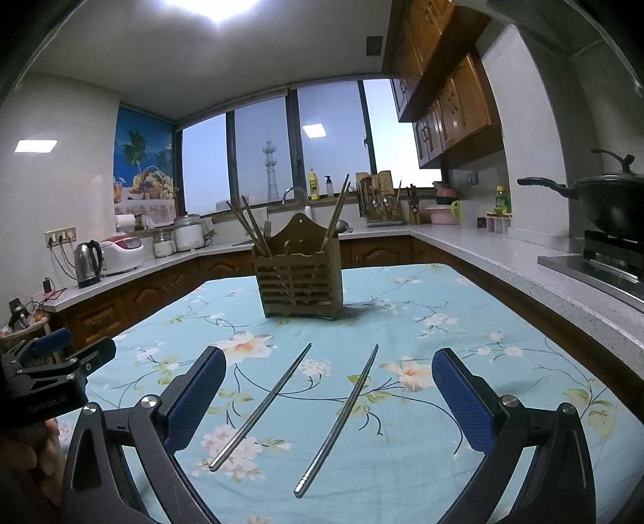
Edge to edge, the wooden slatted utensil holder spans 15.7cm.
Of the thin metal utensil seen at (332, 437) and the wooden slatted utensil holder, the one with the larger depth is the wooden slatted utensil holder.
